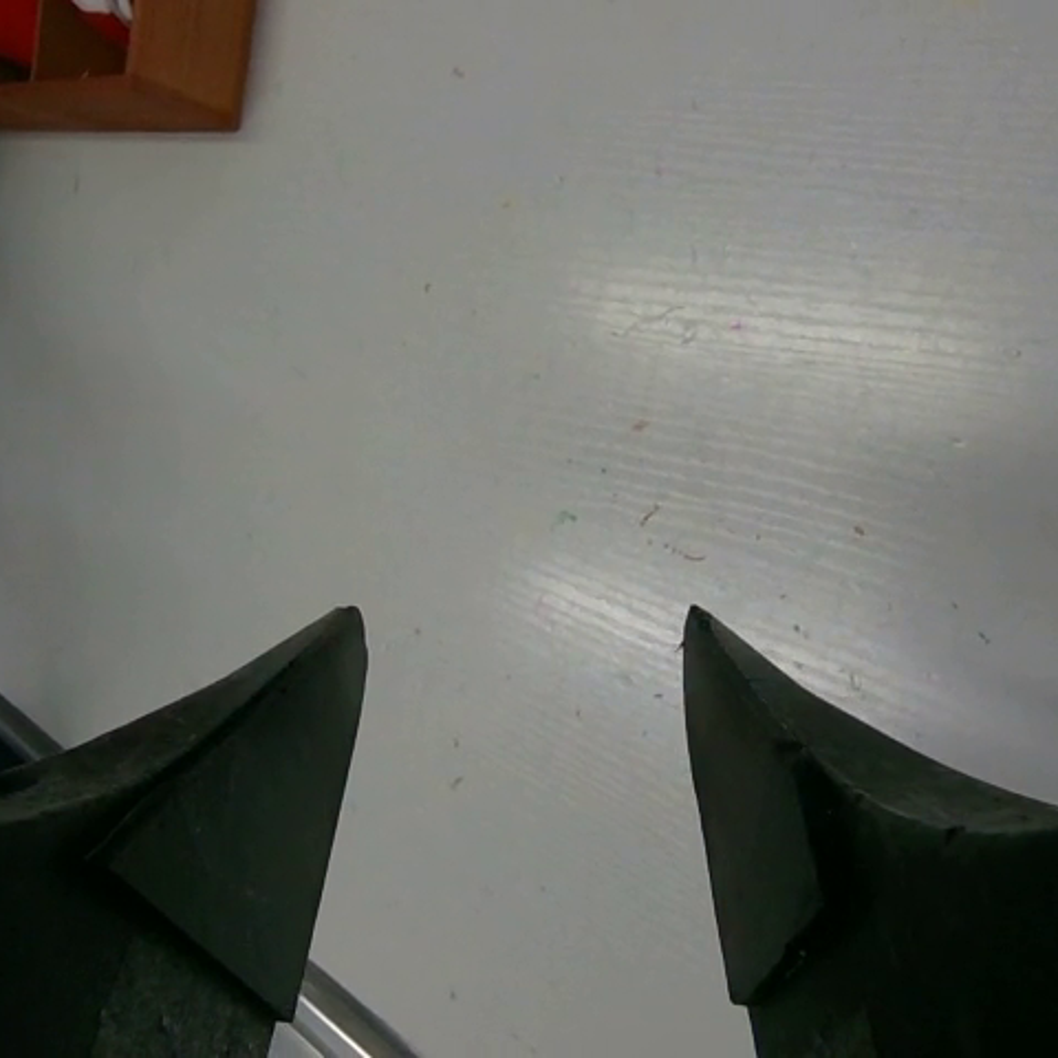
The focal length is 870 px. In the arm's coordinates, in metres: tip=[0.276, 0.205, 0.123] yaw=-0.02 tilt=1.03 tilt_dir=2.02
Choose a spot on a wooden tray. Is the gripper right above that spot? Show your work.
Wooden tray: pixel (177, 82)
Spot straight below the gripper: (782, 589)
Offset right in the image ~ -0.245 m
Offset up in the image ~ 0.200 m
Image right, in the arm's axes = (cos(yaw), sin(yaw)) = (cos(-0.02), sin(-0.02)) = (1.000, -0.020)
Image up, in the arm's axes = (-sin(yaw), cos(yaw)) = (0.020, 1.000)
Move = offset right * image right + offset up * image up = -0.245 * (1.000, -0.020) + 0.200 * (0.020, 1.000) = (-0.241, 0.205) m
Goal = tip + move = (0.276, 0.205) + (-0.241, 0.205) = (0.035, 0.410) m
Distance to move = sqrt((-0.241)**2 + 0.205**2) = 0.316 m
Lined up (within 0.02 m)? 0.316 >= 0.02, so no
